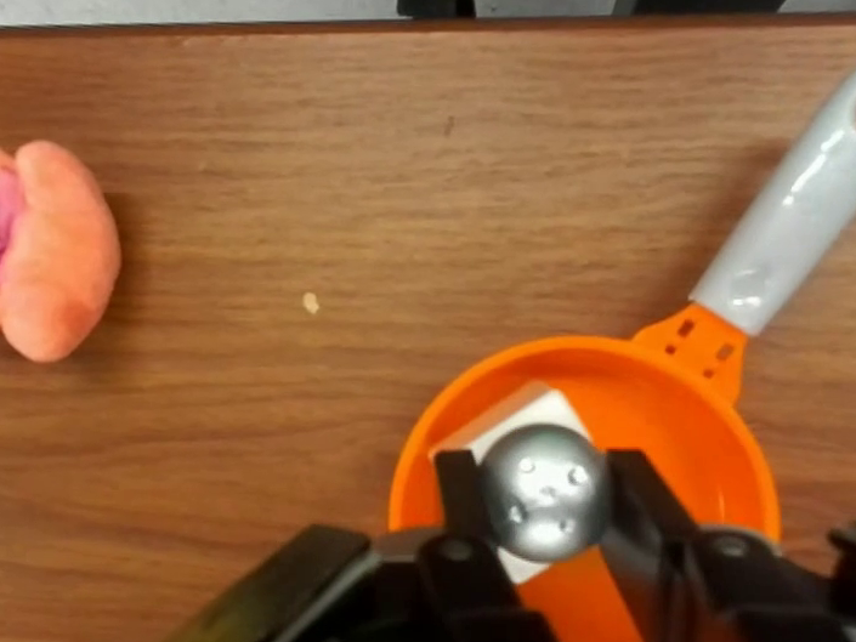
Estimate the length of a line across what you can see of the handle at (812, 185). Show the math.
Real size ≈ 1.9 cm
Endpoints: (782, 163), (854, 215)
Size in the image = sqrt((854 - 782)^2 + (215 - 163)^2) = 89 px
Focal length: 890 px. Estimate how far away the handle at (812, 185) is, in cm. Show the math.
Depth = focal length * real size / size in the image = 890 * 1.9 / 89 = 19.0 cm
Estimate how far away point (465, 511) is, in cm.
14.4
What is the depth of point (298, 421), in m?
0.246
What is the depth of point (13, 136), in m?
0.252
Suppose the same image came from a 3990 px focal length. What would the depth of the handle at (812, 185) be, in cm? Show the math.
Depth = focal length * real size / size in the image = 3990 * 1.9 / 89 = 85.2 cm
